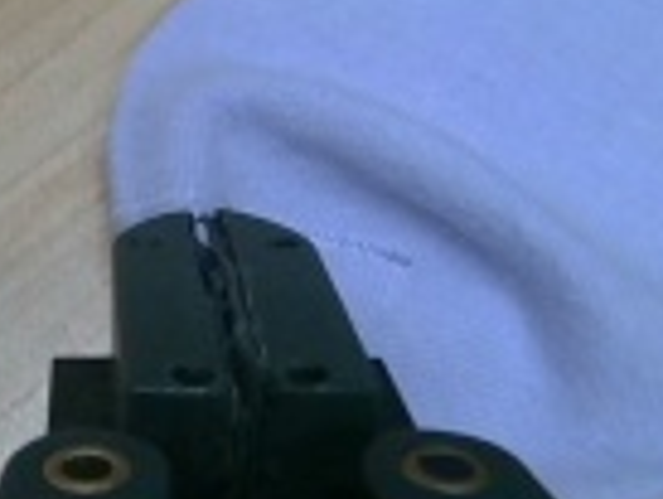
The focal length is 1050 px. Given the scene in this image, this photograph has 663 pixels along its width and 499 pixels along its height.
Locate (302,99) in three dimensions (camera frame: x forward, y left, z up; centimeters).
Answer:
(11.1, 0.3, 1.6)

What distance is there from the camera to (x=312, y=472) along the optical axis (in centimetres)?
7.7

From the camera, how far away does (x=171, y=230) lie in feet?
0.314

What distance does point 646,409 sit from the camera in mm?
104

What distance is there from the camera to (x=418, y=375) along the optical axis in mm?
100

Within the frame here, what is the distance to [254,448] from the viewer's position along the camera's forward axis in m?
0.077

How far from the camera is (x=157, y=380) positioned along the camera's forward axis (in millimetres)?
76

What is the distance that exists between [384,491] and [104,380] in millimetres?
27

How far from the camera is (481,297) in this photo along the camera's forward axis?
105 millimetres

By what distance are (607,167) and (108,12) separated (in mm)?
62

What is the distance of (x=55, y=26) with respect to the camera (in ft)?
0.422

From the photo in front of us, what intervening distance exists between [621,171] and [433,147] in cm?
2.2

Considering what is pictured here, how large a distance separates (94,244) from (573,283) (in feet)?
0.162

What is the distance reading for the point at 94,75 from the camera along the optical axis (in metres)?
0.127

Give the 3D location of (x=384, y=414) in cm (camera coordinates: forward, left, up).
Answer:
(8.1, -0.4, -1.2)

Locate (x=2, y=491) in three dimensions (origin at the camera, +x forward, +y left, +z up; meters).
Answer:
(0.066, 0.021, -0.016)
